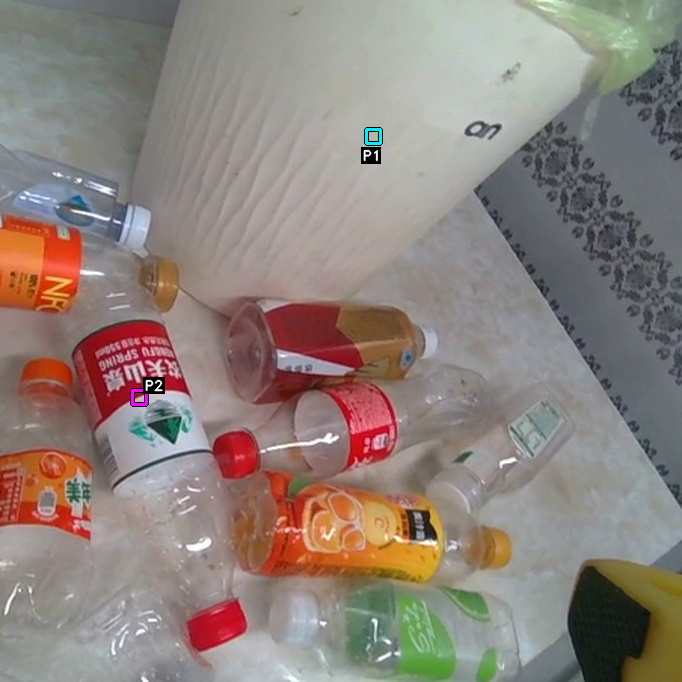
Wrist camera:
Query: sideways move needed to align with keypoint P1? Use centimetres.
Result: right by 5.1 cm
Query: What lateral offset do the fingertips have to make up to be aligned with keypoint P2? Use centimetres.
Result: left by 7.8 cm
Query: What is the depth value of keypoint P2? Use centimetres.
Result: 34.1 cm
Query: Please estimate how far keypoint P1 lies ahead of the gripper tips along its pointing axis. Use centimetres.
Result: 26.9 cm
